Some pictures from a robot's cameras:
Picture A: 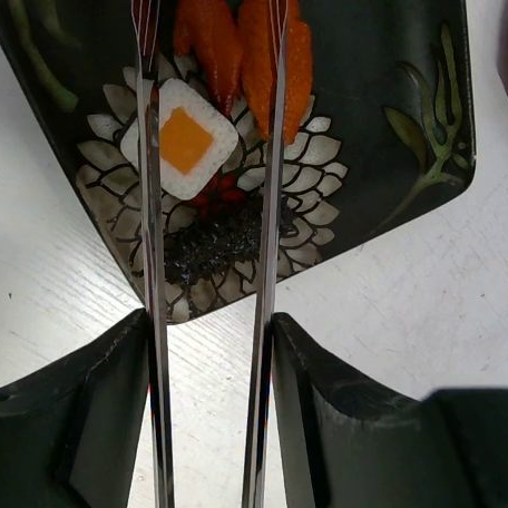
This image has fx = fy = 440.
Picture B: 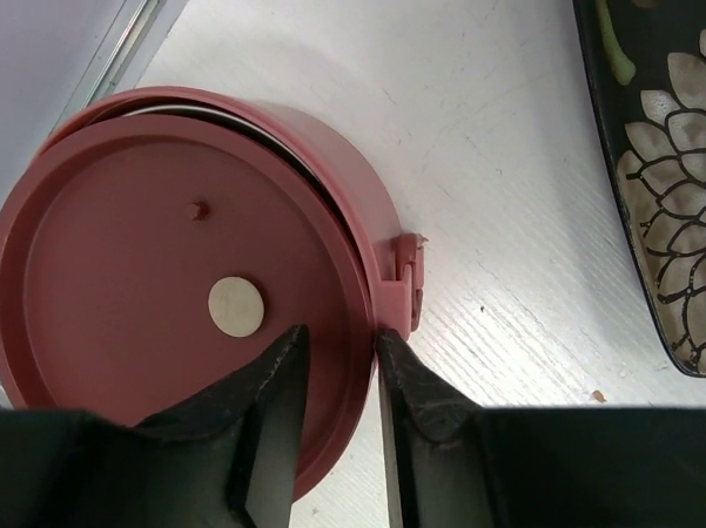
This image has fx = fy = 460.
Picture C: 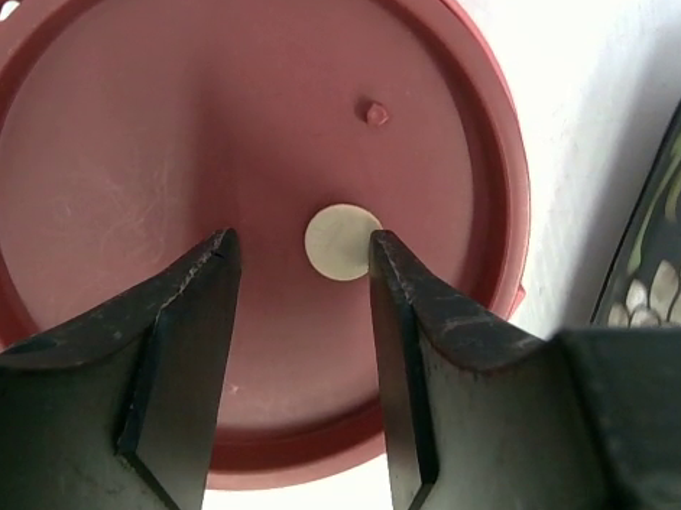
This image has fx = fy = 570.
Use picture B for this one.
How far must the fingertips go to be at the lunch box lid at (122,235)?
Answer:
Estimated at 91 mm.
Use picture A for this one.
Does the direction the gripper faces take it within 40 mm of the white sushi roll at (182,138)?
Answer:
Yes.
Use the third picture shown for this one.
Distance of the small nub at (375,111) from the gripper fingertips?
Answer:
I estimate 39 mm.
